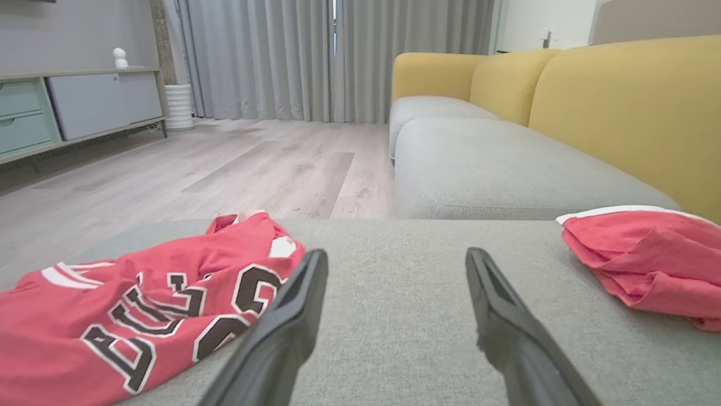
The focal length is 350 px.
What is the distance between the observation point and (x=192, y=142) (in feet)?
8.92

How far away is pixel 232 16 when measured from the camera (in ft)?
11.49

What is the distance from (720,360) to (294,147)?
256.0 centimetres

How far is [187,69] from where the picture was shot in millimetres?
3652

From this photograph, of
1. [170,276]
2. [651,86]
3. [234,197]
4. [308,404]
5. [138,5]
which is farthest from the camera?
[138,5]

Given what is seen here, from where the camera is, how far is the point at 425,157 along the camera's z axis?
3.011 ft

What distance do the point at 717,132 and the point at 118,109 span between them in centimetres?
279.8

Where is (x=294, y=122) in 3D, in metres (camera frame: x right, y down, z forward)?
(-0.642, -0.786, 3.607)

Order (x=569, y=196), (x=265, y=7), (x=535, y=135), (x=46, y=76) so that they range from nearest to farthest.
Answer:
(x=569, y=196) < (x=535, y=135) < (x=46, y=76) < (x=265, y=7)

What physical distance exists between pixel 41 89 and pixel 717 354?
2.48 metres

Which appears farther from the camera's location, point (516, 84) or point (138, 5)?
point (138, 5)

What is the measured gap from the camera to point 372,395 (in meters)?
0.21

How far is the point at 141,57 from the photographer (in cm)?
305.3

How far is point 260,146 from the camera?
259.0 cm

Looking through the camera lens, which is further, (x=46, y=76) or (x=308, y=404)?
(x=46, y=76)

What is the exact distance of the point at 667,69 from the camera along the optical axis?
780 millimetres

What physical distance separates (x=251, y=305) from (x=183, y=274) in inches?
2.25

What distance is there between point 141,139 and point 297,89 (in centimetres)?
150.8

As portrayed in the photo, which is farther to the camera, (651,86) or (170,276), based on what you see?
(651,86)

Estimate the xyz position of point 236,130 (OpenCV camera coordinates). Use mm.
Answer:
(-1050, -612, 3151)

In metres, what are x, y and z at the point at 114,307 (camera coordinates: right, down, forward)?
(-0.169, 0.072, 0.247)

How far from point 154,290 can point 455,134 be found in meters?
1.00

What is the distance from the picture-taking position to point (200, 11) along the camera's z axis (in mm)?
3511
